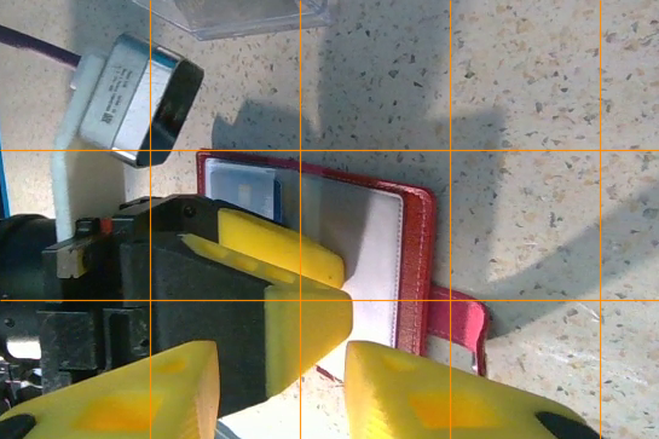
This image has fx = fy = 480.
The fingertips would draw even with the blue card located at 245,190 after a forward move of 157 mm.
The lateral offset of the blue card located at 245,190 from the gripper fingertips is 17 mm left.
